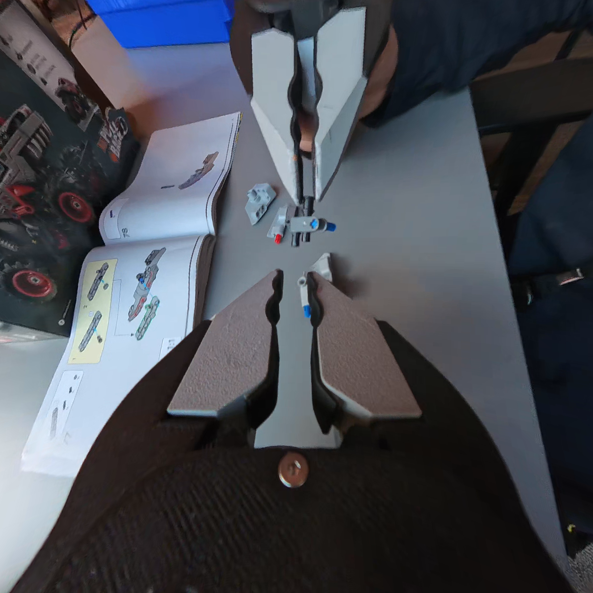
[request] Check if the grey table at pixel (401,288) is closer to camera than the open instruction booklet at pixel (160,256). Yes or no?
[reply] yes
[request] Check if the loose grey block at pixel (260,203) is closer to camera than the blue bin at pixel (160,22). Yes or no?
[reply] yes
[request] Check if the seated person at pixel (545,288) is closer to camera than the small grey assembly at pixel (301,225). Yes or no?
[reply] no
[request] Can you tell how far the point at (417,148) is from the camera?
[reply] roughly 231 millimeters
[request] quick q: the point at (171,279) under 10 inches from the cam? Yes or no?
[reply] yes
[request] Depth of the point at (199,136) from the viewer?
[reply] roughly 314 millimeters
